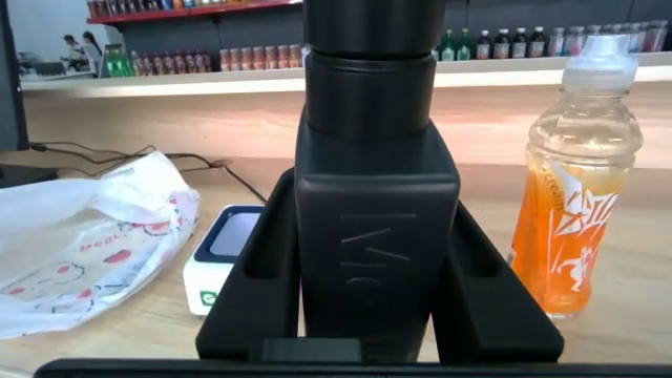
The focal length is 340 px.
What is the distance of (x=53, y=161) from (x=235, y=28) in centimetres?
170.2

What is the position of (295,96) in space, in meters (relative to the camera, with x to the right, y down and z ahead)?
(-0.071, -0.182, 0.653)

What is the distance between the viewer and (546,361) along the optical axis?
0.064 metres

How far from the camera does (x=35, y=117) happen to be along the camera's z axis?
85.2 cm

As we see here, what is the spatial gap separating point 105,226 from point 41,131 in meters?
0.605

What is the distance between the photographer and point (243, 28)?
7.136ft

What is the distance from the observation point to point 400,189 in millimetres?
72

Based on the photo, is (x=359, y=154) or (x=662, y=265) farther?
(x=662, y=265)

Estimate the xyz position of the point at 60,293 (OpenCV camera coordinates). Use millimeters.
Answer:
(-291, 110, 363)

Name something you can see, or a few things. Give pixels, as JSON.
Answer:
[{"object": "clear orange-drink bottle", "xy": [579, 200]}]

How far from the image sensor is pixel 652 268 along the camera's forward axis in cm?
33.6

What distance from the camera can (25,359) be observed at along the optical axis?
0.979 ft

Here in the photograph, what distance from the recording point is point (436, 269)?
0.083m

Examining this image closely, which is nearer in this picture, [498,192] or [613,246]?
[613,246]

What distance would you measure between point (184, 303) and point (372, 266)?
31.7 centimetres

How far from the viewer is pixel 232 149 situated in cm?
74.2

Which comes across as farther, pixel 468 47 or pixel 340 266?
pixel 468 47

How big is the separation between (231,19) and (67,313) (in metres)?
2.253
